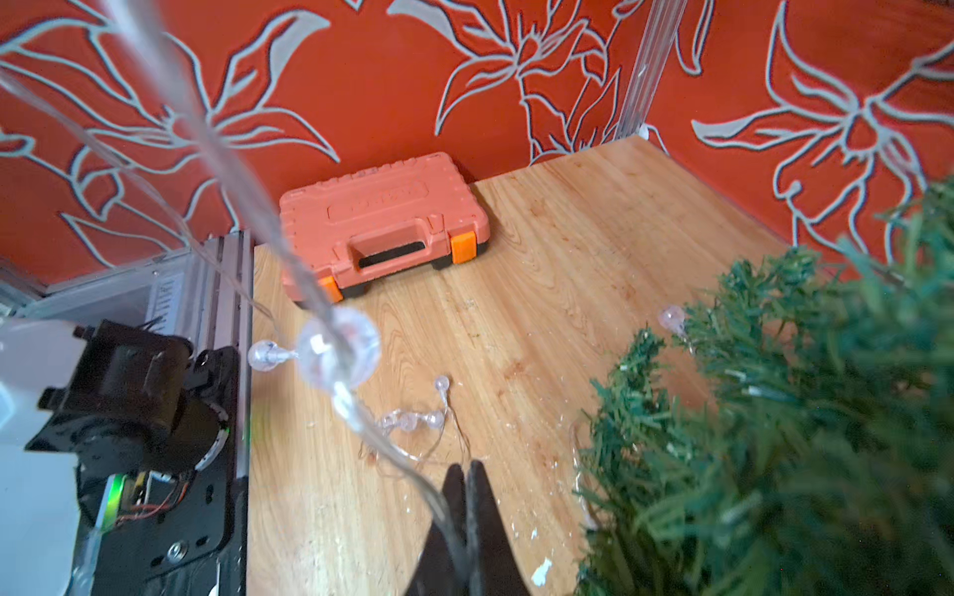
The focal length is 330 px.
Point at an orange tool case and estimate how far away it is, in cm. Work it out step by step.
Location: (375, 222)
Edges: (295, 251), (475, 199)
Apparent size = √((475 - 295)² + (251 - 199)²) = 187 px
Actual size ≈ 24.7 cm
Distance from the camera = focal length · actual size / apparent size = 330 · 24.7 / 187 = 43.6 cm
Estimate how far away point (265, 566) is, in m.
0.283
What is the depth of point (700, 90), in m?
0.545
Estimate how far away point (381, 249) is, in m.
0.454
